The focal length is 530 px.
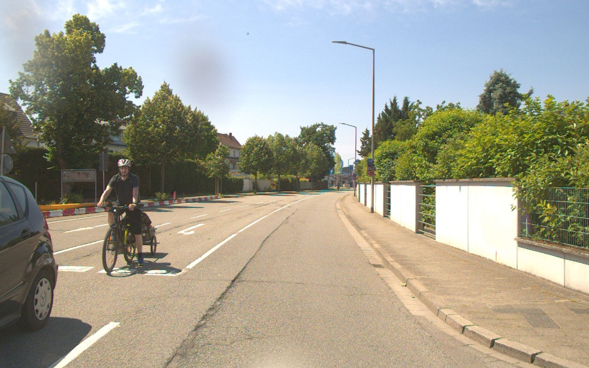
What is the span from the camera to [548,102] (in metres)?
9.19

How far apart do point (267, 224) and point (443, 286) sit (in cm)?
1233

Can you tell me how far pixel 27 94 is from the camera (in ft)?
95.4

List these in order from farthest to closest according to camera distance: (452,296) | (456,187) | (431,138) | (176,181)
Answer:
(176,181) > (431,138) > (456,187) > (452,296)

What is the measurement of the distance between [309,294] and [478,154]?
5172 millimetres

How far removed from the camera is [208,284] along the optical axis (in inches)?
316

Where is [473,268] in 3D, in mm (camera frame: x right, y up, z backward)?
(3227, -1459, -9472)

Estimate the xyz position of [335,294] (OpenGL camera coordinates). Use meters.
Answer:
(0.60, -1.53, -7.64)

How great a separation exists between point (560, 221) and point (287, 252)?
19.2ft

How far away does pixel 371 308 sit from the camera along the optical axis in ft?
22.6

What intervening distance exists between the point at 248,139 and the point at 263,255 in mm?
57232

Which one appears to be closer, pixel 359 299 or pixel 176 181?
pixel 359 299

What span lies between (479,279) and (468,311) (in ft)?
7.14

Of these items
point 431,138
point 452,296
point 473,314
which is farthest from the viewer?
point 431,138

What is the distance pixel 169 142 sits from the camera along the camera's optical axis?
4475cm

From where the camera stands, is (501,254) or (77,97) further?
(77,97)

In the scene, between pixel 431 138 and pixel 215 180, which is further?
pixel 215 180

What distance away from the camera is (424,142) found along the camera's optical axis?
16.2 metres

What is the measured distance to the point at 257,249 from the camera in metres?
12.4

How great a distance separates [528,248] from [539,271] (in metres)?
0.47

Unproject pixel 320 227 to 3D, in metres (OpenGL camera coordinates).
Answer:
(0.96, -1.51, -19.07)

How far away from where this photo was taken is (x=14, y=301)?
489 cm

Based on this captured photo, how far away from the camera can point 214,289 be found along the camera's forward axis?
25.8 feet
